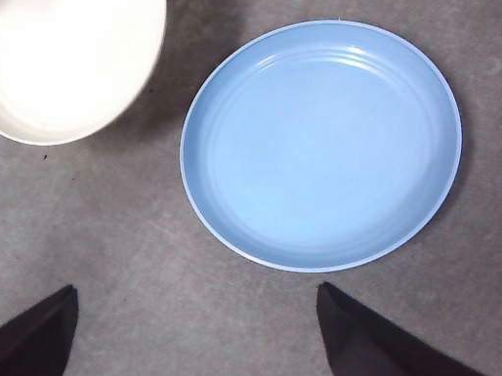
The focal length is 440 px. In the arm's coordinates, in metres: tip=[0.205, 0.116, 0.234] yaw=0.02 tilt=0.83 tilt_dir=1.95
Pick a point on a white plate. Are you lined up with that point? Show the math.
White plate: at (56, 48)
Going straight down, the gripper lands at: (304, 345)
Offset right in the image ≈ -0.182 m
Offset up in the image ≈ 0.243 m
Image right, in the arm's axes = (cos(yaw), sin(yaw)) = (cos(0.02), sin(0.02)) = (1.000, 0.020)
Image up, in the arm's axes = (-sin(yaw), cos(yaw)) = (-0.020, 1.000)
Move = offset right × image right + offset up × image up = -0.182 × (1.000, 0.020) + 0.243 × (-0.020, 1.000) = (-0.187, 0.239) m
New position = tip + move = (0.205, 0.116) + (-0.187, 0.239) = (0.018, 0.355) m
Distance to move = √((-0.187)² + 0.239²) = 0.303 m
Lined up (within 0.02 m)? 0.303 ≥ 0.02, so no
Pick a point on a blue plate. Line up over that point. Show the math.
Blue plate: at (320, 140)
Going straight down, the gripper lands at: (304, 345)
Offset right in the image ≈ 0.026 m
Offset up in the image ≈ 0.152 m
Image right, in the arm's axes = (cos(yaw), sin(yaw)) = (cos(0.02), sin(0.02)) = (1.000, 0.020)
Image up, in the arm's axes = (-sin(yaw), cos(yaw)) = (-0.020, 1.000)
Move = offset right × image right + offset up × image up = 0.026 × (1.000, 0.020) + 0.152 × (-0.020, 1.000) = (0.023, 0.153) m
New position = tip + move = (0.205, 0.116) + (0.023, 0.153) = (0.228, 0.269) m
Distance to move = √(0.023² + 0.153²) = 0.155 m
Already lined up (within 0.02 m)? 0.155 ≥ 0.02, so no
